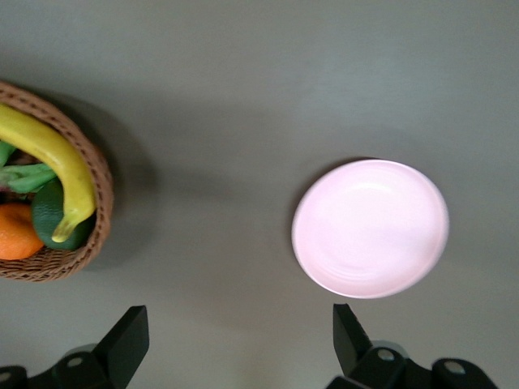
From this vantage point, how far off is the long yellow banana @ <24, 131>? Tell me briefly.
Roughly 35.1 cm.
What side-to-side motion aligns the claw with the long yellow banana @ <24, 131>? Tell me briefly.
About 25.5 cm to the left.
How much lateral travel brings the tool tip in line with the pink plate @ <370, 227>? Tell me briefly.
Something like 16.2 cm to the right.
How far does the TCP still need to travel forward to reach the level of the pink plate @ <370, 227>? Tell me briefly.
About 26.3 cm.
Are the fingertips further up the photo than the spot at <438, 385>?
Yes.
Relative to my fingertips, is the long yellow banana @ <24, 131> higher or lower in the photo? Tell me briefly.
The long yellow banana @ <24, 131> is higher in the photo.
